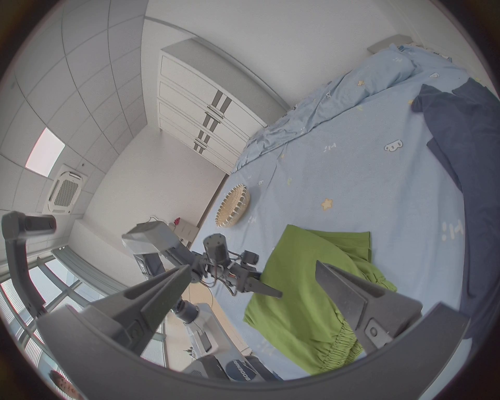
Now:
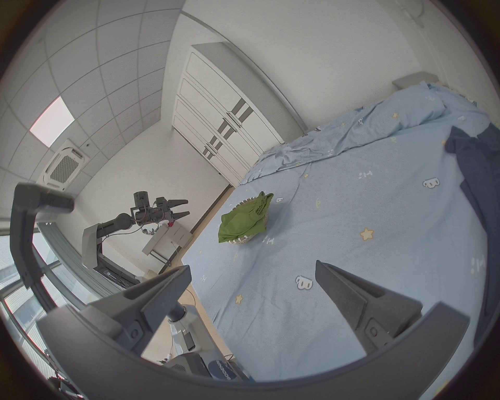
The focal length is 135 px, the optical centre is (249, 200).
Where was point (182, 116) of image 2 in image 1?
[167, 117]
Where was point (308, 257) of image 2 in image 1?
[280, 231]
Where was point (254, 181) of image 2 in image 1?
[243, 168]
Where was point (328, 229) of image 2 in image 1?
[296, 202]
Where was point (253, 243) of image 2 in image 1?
[240, 224]
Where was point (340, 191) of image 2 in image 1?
[308, 166]
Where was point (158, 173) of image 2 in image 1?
[156, 176]
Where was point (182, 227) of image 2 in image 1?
[188, 223]
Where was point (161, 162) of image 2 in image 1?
[156, 165]
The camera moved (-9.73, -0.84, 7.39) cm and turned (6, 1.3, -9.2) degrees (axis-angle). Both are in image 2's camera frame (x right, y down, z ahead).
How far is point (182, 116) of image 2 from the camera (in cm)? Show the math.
In image 1: (167, 117)
Lens distortion: too large to triangulate
Depth ~ 183.2 cm
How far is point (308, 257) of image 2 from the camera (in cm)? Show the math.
In image 1: (280, 231)
Lens distortion: too large to triangulate
Depth ~ 34.7 cm
